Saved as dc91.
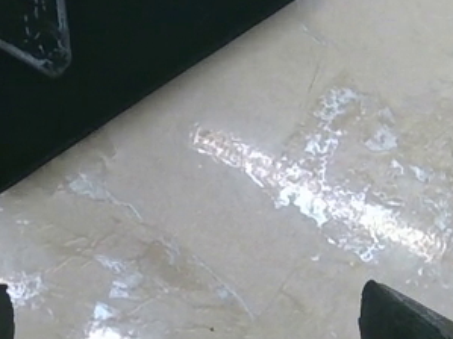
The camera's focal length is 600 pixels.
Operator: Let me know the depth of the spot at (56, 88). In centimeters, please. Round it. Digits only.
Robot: 29
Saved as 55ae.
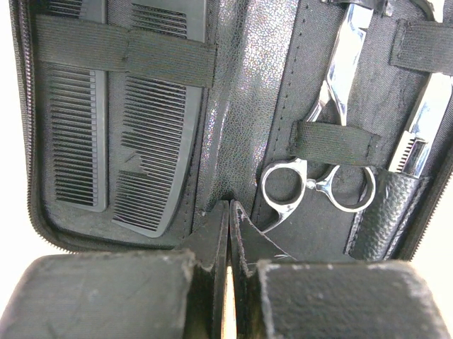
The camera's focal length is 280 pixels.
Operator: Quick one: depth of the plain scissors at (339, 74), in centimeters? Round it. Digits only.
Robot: 12
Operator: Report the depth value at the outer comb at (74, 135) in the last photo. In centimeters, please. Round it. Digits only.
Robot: 14
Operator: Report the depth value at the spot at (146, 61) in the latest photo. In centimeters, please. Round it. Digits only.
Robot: 12
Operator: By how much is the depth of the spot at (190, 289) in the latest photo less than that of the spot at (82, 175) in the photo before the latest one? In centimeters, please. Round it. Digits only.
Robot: 29
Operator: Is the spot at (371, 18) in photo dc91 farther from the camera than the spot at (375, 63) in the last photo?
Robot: yes
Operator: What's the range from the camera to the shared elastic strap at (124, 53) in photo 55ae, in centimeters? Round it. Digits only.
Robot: 12
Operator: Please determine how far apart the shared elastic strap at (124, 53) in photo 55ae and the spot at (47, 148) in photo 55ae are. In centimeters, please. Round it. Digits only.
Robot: 7
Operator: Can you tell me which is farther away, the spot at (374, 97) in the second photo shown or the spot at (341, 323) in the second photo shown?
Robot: spot at (374, 97) in the second photo shown
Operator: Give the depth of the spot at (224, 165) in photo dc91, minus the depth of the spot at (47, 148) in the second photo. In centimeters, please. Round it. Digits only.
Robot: 19
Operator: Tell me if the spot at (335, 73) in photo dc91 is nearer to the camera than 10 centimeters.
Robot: no
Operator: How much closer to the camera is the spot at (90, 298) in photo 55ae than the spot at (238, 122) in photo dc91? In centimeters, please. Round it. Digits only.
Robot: 30
